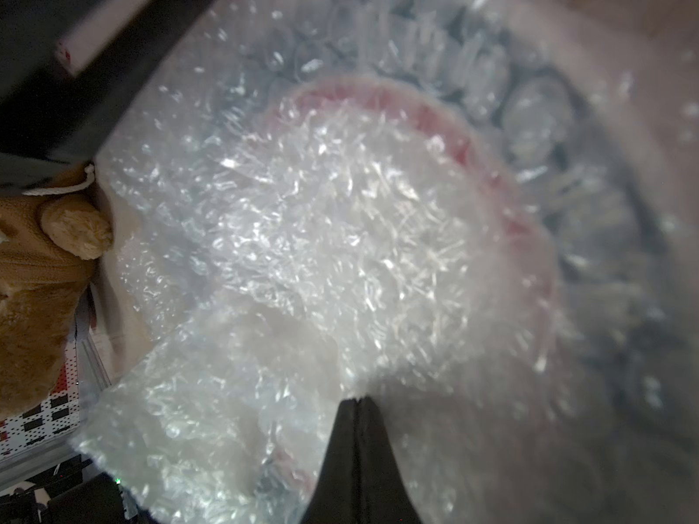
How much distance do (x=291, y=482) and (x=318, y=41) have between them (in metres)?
0.145

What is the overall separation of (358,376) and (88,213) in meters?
0.338

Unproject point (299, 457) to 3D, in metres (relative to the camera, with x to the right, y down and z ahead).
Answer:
(-0.019, 0.070, 0.113)

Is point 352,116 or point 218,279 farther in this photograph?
point 218,279

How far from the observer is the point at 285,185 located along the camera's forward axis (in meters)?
0.095

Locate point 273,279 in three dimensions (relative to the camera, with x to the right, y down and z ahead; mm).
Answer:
(-27, 6, 105)

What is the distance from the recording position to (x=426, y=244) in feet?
0.243

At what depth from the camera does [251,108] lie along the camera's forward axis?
9.8 cm

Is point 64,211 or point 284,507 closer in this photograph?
point 284,507

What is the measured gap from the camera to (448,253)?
7.2 centimetres

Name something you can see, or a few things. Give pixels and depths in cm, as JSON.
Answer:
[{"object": "wrap", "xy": [295, 227], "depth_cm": 9.6}, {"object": "brown teddy bear", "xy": [16, 271], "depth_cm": 30.0}]

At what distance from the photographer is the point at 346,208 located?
0.276 ft

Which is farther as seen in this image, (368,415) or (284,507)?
(284,507)

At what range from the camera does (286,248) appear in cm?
9.9

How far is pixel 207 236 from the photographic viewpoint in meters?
0.119

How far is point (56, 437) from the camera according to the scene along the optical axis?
1.985 ft

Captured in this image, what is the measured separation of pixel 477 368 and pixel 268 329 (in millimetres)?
72

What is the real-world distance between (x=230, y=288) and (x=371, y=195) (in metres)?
0.069
